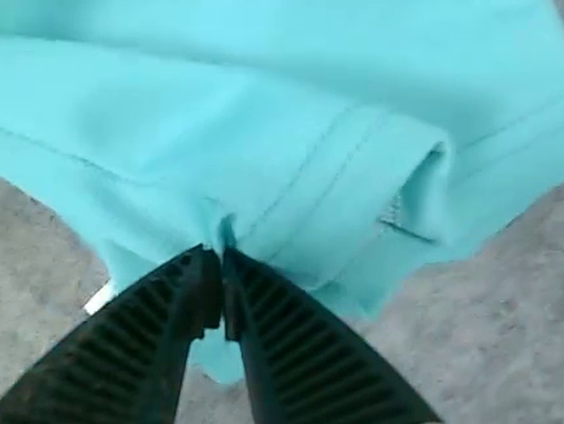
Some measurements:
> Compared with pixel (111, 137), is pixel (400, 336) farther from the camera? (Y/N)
Y
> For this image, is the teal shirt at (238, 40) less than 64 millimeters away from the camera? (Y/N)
N
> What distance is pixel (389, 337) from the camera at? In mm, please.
Roughly 218 millimeters
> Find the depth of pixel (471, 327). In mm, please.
Roughly 214 millimeters
